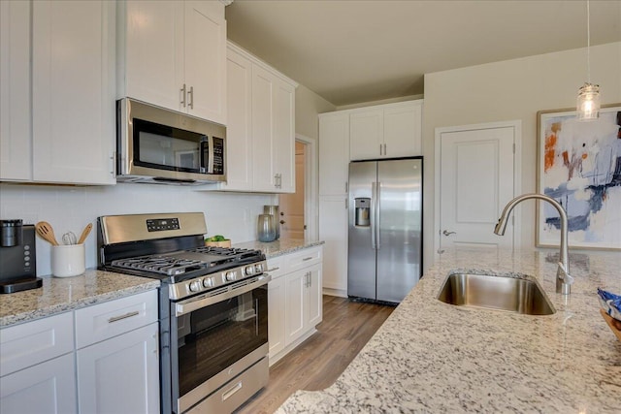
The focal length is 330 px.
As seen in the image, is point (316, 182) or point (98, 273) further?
point (316, 182)

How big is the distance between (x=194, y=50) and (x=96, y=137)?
0.83m

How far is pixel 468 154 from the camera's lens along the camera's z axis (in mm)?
3477

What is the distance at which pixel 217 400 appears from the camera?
1.77 meters

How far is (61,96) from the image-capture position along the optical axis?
4.74ft

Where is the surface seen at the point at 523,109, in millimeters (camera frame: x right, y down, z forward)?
(2122, -976, 3268)

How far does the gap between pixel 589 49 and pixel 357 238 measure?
2.89m

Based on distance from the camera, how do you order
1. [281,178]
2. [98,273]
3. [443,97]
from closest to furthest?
1. [98,273]
2. [281,178]
3. [443,97]

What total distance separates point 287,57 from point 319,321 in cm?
258

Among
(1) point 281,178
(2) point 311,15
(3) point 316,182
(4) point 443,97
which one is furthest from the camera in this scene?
(3) point 316,182

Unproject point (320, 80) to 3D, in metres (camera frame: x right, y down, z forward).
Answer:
(0.12, -1.49, 3.88)

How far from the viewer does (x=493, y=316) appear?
1016 millimetres

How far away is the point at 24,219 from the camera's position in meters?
1.55

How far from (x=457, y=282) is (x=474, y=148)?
7.47ft

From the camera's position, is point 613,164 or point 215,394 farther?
point 613,164

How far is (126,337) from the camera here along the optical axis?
140cm

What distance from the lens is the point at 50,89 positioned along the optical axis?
1406mm

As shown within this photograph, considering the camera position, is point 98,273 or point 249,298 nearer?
point 98,273

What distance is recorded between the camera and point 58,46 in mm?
1428

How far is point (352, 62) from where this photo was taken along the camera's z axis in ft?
11.1

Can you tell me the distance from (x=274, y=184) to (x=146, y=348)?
1.71 m

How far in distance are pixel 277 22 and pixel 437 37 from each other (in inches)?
54.8

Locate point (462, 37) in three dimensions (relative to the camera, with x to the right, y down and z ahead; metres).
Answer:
(1.32, -1.48, 2.86)
